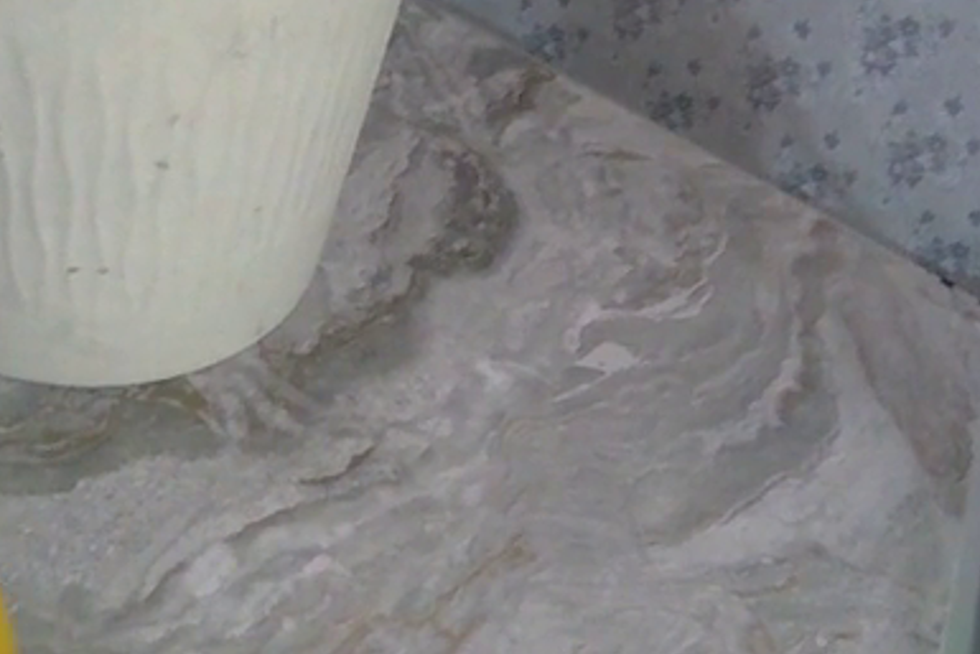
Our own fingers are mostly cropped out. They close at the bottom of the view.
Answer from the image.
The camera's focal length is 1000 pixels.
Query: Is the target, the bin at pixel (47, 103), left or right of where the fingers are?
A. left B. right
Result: A
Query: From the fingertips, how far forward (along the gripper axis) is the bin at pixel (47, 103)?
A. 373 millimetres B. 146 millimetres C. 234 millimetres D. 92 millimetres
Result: C
